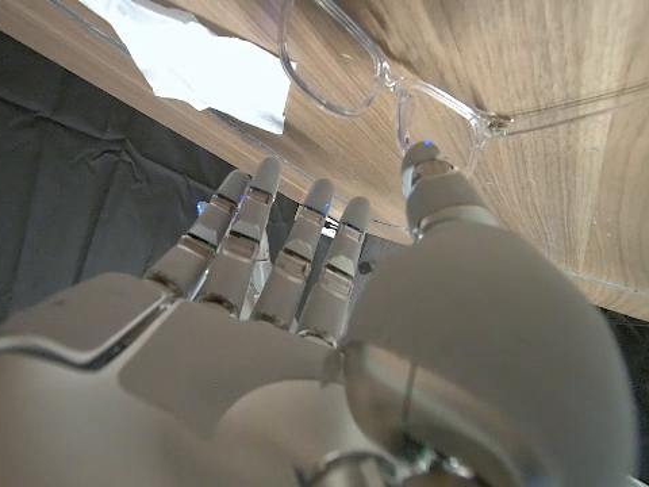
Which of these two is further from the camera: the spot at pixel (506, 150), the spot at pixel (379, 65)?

The spot at pixel (506, 150)

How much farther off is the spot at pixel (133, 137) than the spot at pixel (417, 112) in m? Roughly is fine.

Around 0.31m

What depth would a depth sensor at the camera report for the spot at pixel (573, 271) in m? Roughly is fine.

Around 0.45m

